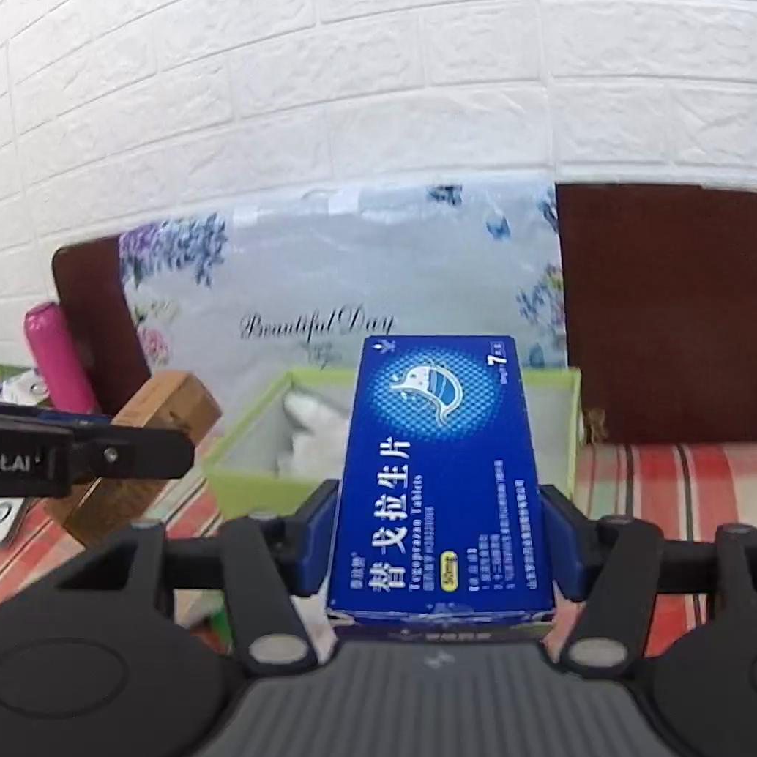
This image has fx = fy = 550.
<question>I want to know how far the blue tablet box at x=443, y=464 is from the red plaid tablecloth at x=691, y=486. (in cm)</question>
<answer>35.7 centimeters.</answer>
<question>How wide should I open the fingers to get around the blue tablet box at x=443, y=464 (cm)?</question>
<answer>5.0 centimeters.</answer>
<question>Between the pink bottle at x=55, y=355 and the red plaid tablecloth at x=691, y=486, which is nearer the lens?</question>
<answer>The red plaid tablecloth.</answer>
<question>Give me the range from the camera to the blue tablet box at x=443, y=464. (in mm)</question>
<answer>140 millimeters.</answer>
